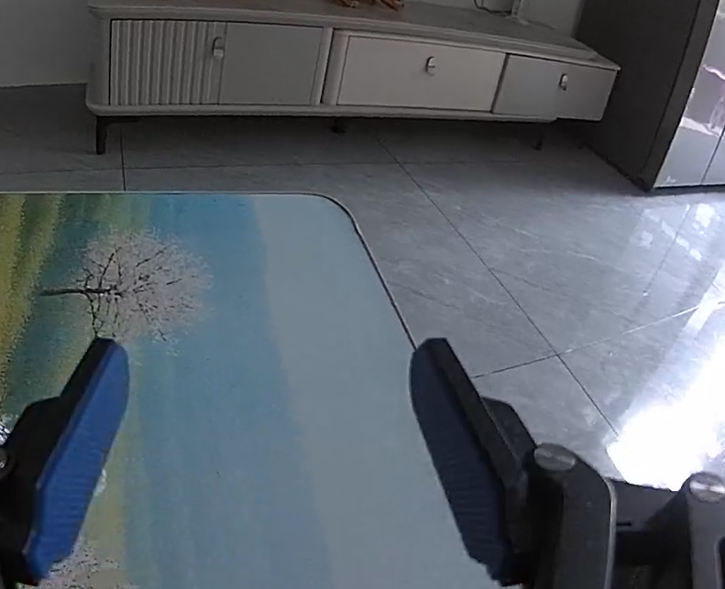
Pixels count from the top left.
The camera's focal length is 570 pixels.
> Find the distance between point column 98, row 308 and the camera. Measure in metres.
Roughly 0.350 metres.
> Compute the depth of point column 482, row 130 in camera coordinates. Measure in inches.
Point column 482, row 130 sits about 78.5 inches away.
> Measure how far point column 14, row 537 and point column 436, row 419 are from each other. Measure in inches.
Roughly 3.0 inches.
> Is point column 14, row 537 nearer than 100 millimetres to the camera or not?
Yes
